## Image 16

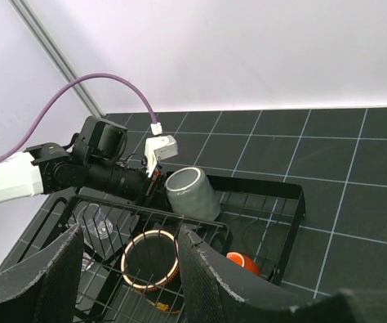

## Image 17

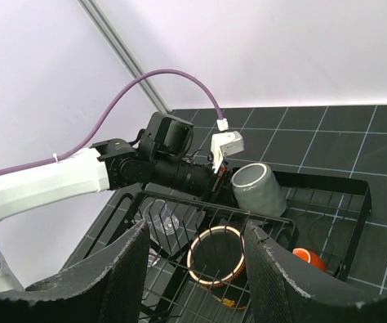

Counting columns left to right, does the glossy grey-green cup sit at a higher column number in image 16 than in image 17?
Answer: no
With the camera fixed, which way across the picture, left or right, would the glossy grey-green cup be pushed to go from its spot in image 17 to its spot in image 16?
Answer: left
